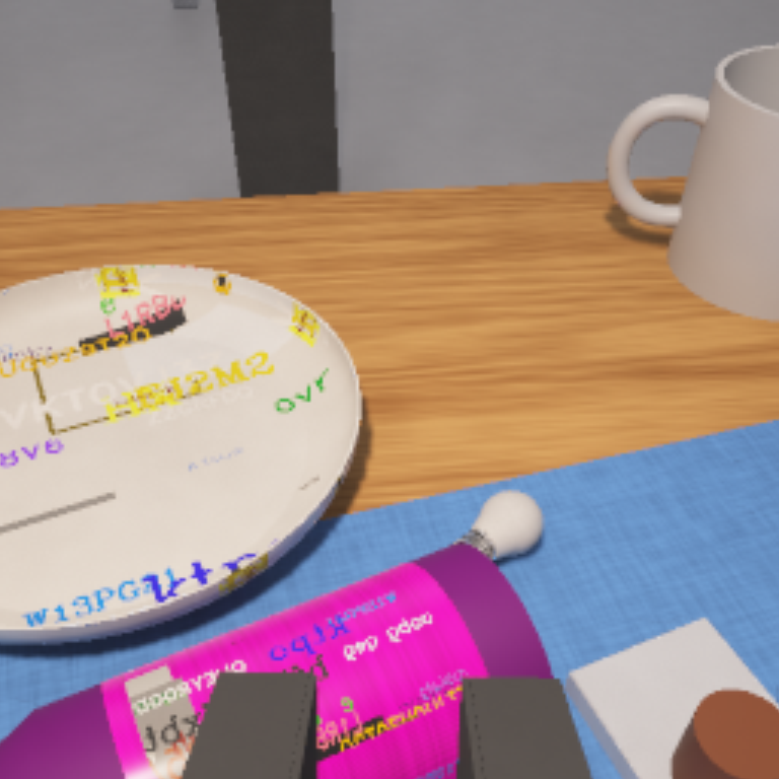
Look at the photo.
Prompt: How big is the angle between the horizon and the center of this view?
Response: 40°.

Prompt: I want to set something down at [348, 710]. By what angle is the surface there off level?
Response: 27°.

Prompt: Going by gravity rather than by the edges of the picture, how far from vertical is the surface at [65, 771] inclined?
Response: 87°.

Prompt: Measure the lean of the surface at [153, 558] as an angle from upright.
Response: 90°.

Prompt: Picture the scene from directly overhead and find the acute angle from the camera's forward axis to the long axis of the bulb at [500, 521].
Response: 47°.

